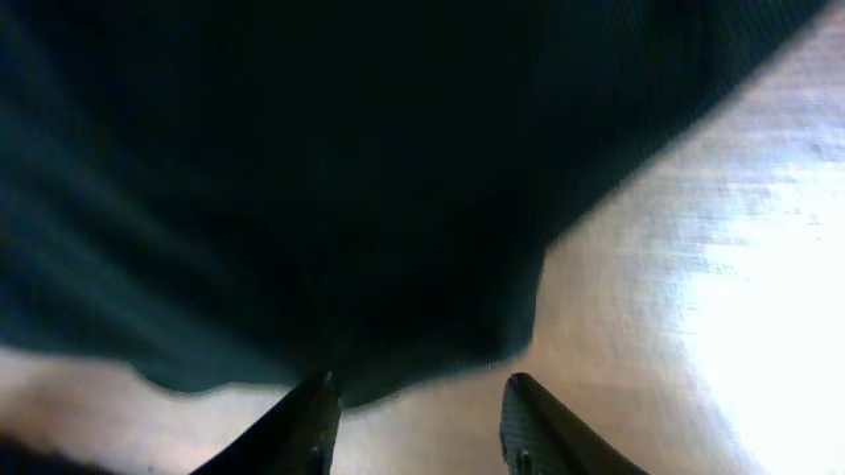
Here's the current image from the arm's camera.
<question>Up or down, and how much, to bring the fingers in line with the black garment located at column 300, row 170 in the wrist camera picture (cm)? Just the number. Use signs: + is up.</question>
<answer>4.0</answer>
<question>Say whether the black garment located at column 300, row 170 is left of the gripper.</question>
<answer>Yes</answer>
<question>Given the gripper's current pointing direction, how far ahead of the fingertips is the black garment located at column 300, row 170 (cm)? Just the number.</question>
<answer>3.8</answer>
